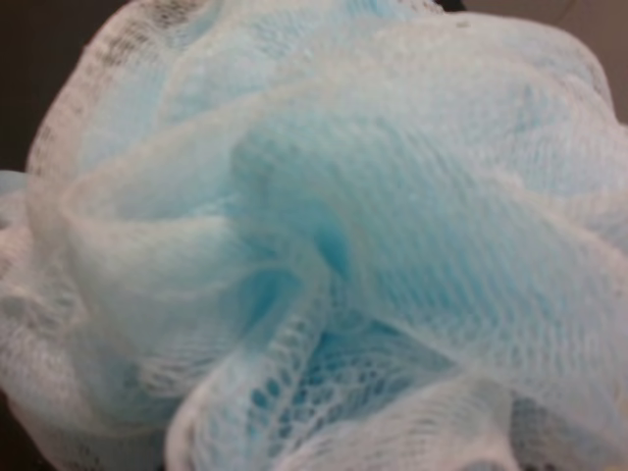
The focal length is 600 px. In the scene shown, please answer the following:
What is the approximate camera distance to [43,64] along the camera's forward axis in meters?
0.347

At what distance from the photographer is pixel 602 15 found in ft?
1.797
